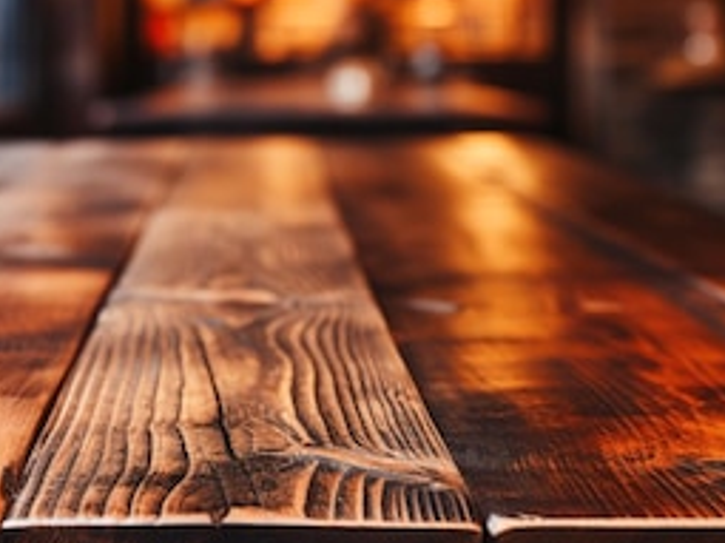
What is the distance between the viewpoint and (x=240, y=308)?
155 cm

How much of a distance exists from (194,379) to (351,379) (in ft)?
0.36

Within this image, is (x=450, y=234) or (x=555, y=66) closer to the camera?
(x=450, y=234)

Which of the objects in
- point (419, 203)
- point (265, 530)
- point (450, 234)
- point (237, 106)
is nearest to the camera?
point (265, 530)

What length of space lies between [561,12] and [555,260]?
1125 cm

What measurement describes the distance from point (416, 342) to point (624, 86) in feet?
33.3

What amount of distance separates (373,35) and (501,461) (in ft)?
39.7

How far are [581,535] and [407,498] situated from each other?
9cm

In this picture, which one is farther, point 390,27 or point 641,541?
point 390,27

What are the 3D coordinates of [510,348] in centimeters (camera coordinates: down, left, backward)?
(6, -11, -134)

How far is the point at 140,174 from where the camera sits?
2.99 m

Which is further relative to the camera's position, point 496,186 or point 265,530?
point 496,186

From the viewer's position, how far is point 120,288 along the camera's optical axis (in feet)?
5.44

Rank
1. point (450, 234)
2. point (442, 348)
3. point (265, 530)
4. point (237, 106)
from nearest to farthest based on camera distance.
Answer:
point (265, 530), point (442, 348), point (450, 234), point (237, 106)

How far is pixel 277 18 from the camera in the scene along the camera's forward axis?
1430 cm

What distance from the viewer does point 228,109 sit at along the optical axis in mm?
5851

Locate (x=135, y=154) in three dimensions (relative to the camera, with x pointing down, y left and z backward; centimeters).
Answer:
(-23, 45, -346)

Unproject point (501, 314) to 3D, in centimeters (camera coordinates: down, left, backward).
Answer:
(4, -12, -151)

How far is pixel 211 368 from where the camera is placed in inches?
50.3

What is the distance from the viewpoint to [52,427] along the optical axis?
42.0 inches

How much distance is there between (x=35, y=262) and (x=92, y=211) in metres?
0.53

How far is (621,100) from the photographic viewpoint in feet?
37.1

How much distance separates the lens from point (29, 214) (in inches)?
91.2
